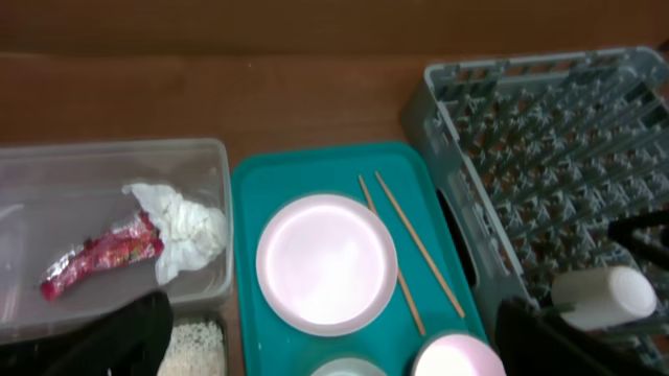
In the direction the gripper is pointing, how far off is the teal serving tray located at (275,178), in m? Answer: 0.391 metres.
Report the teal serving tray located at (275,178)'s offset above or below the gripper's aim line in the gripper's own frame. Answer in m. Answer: Down 0.136 metres.
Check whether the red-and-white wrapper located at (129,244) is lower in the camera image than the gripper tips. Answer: No.
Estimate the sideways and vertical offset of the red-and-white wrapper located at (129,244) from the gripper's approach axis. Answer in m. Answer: Left 0.251 metres, down 0.169 metres.
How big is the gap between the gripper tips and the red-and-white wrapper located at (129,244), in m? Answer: 0.403 metres.
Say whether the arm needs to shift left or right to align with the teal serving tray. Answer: Left.
